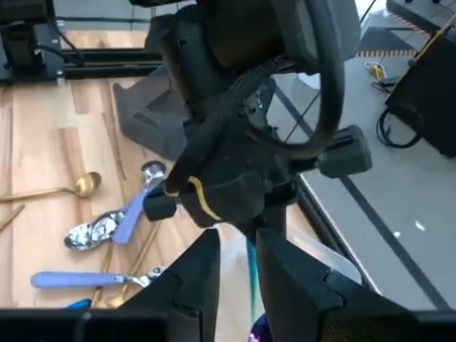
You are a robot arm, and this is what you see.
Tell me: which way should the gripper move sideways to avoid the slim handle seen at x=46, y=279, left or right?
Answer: Right
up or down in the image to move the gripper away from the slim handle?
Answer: Up
